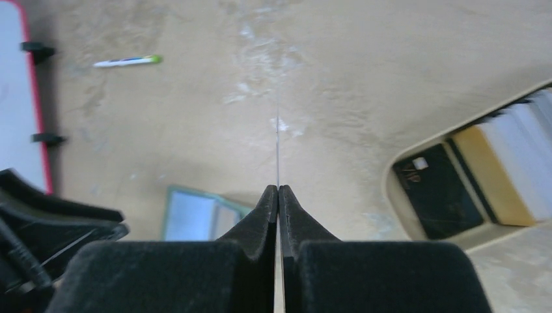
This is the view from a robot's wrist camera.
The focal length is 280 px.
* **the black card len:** 85 mm
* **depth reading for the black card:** 275 mm
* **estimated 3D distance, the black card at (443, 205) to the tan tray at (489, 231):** 42 mm
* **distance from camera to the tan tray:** 249 mm
